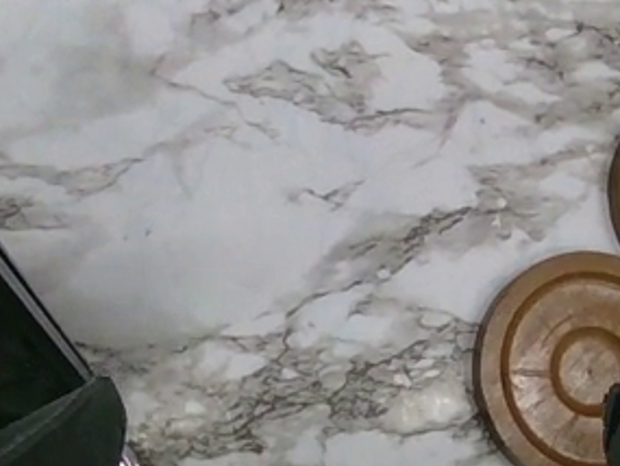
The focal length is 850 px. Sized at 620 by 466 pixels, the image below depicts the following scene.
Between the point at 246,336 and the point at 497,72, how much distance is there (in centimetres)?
17.4

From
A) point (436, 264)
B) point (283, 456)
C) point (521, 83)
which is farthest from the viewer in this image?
point (521, 83)

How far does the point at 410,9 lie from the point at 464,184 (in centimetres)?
8.8

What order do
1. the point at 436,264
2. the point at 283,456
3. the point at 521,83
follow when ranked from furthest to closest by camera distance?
the point at 521,83 > the point at 436,264 > the point at 283,456

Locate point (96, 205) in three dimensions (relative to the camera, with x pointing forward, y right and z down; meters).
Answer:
(0.372, -0.089, -0.011)

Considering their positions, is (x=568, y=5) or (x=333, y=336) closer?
(x=333, y=336)

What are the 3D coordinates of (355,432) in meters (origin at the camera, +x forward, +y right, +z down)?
(0.359, 0.020, 0.085)

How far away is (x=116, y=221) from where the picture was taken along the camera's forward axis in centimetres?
37.1

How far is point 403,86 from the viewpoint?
15.83 inches

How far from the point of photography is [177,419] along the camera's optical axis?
35.3 cm

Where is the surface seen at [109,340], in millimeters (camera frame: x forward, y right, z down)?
(358, -82, 45)

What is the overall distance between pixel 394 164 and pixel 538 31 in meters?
0.103

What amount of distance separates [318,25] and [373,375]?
6.44 inches

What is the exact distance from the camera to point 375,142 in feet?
1.290

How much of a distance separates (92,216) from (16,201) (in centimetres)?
3.1

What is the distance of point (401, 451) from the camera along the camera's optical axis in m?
0.360

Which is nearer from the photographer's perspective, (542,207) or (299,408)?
(299,408)

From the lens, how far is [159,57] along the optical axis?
39.1 centimetres

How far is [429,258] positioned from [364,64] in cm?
9.6

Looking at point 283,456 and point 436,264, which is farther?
point 436,264

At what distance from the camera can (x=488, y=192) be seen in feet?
1.291

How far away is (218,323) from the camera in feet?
1.197

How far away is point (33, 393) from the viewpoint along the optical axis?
29.1 centimetres
